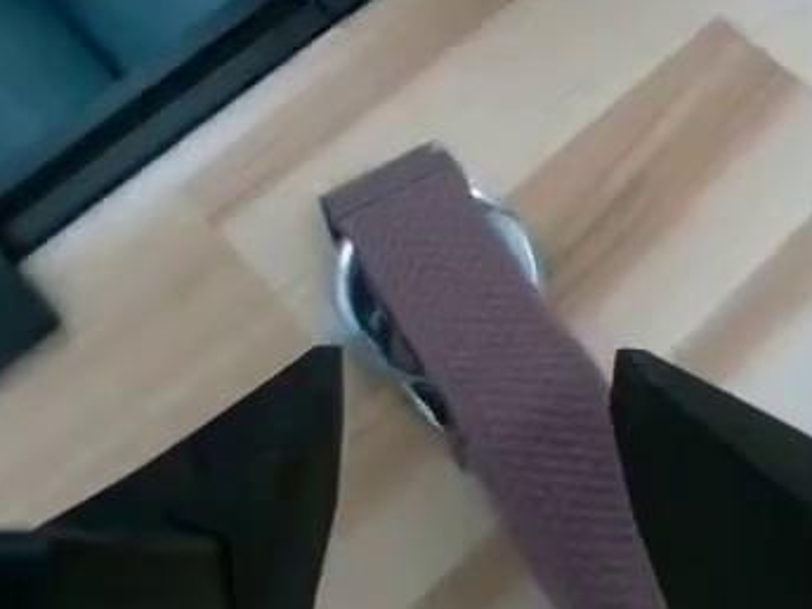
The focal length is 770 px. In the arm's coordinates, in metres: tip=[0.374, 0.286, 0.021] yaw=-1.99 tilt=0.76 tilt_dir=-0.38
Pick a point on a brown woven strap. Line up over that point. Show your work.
Brown woven strap: at (475, 352)
Spot straight below the gripper: (476, 394)
Error right in the picture ≈ -0.001 m
Error up in the picture ≈ 0.006 m
Picture right, in the arm's axes = (cos(yaw), sin(yaw)) = (cos(-1.99), sin(-1.99)) = (-0.407, -0.913)
Picture up, in the arm's axes = (-sin(yaw), cos(yaw)) = (0.913, -0.407)
Move = error right × picture right + error up × picture up = -0.001 × (-0.407, -0.913) + 0.006 × (0.913, -0.407) = (0.006, -0.002) m
New position = tip + move = (0.374, 0.286) + (0.006, -0.002) = (0.380, 0.284) m
Distance to move = √(0.006² + (-0.002)²) = 0.006 m
Lined up before the move (within 0.02 m)? 0.006 < 0.02, so yes
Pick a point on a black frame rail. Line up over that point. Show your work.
Black frame rail: at (123, 102)
Spot straight below the gripper: (476, 394)
Error right in the picture ≈ -0.072 m
Error up in the picture ≈ 0.065 m
Picture right, in the arm's axes = (cos(yaw), sin(yaw)) = (cos(-1.99), sin(-1.99)) = (-0.407, -0.913)
Picture up, in the arm's axes = (-sin(yaw), cos(yaw)) = (0.913, -0.407)
Move = error right × picture right + error up × picture up = -0.072 × (-0.407, -0.913) + 0.065 × (0.913, -0.407) = (0.089, 0.039) m
New position = tip + move = (0.374, 0.286) + (0.089, 0.039) = (0.463, 0.325) m
Distance to move = √(0.089² + 0.039²) = 0.097 m
Lined up before the move (within 0.02 m)? 0.097 ≥ 0.02, so no
